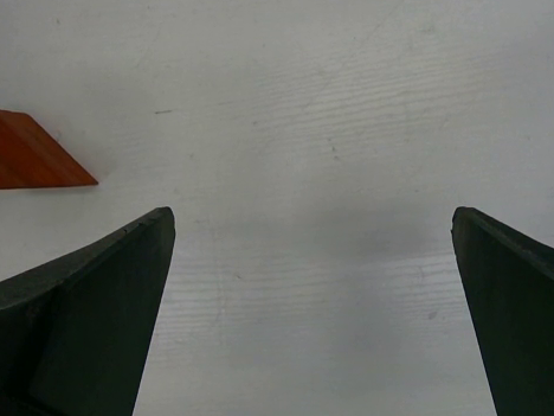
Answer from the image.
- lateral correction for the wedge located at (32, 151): Left.
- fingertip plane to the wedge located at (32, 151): 7 cm.
